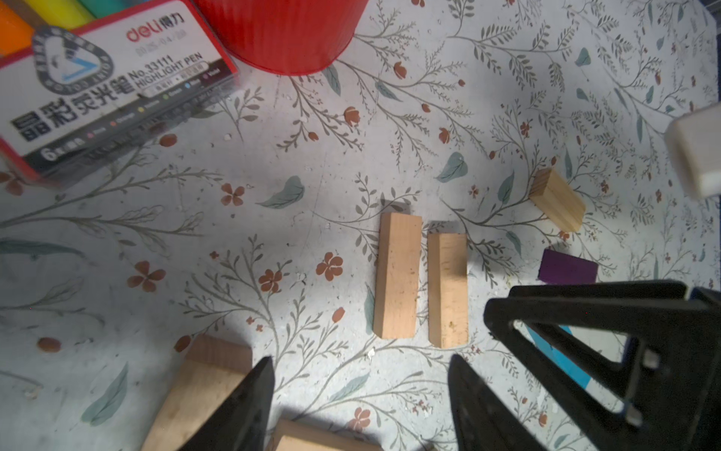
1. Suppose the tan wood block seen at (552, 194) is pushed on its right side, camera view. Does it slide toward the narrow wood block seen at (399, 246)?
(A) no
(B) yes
(B)
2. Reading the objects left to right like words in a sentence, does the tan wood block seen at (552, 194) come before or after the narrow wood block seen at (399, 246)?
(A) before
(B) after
(B)
